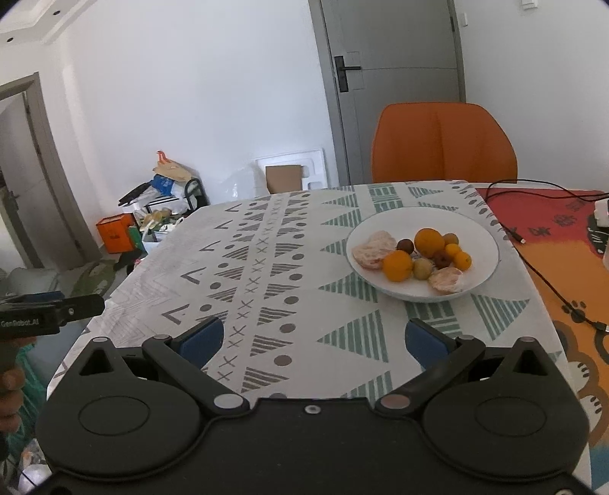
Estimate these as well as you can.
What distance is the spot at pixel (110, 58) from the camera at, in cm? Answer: I'd estimate 139.1 centimetres.
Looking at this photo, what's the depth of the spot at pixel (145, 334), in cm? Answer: About 34.3 centimetres.
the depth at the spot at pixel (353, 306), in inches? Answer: 13.2 inches.
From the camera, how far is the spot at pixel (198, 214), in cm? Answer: Close to 68.0 centimetres.
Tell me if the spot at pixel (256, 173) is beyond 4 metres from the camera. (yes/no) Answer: no
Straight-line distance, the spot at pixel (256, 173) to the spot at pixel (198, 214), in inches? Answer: I'd say 46.0 inches.
